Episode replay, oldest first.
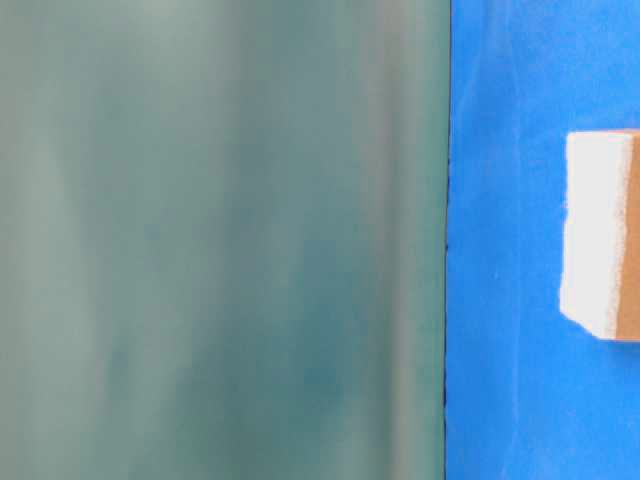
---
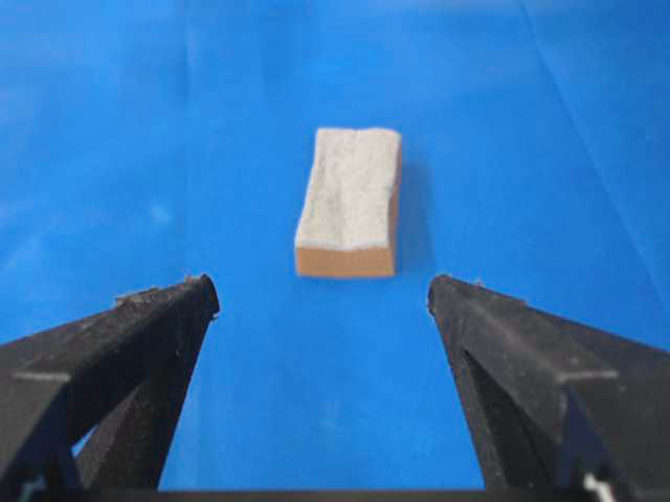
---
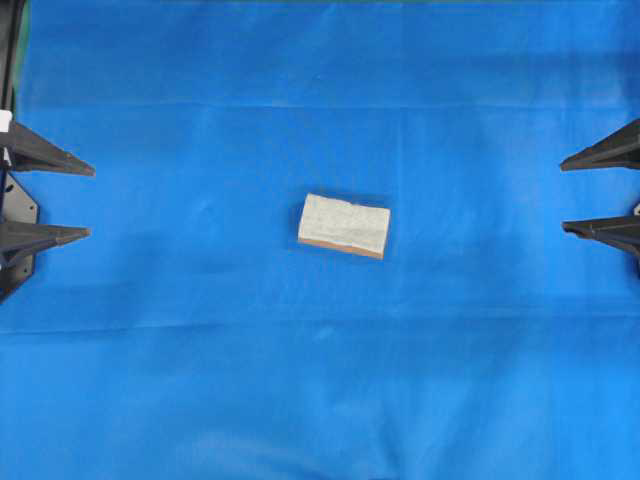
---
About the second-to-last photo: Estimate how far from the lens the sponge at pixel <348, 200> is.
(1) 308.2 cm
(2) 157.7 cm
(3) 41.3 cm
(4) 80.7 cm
(3) 41.3 cm

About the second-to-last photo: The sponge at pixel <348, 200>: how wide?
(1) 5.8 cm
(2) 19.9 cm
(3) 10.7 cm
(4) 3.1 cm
(1) 5.8 cm

